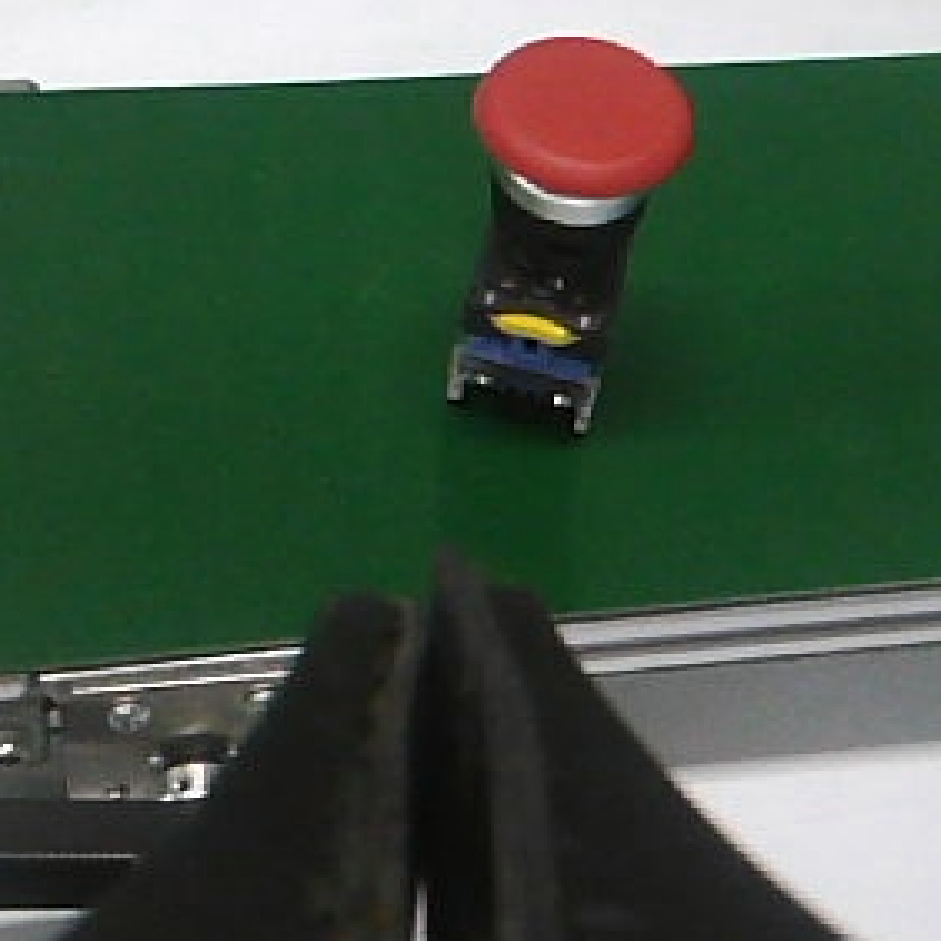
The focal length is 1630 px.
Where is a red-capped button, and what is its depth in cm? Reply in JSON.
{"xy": [578, 115], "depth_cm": 27.8}
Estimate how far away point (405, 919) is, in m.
0.08
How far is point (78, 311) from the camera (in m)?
0.34
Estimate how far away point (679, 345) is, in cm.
35.1
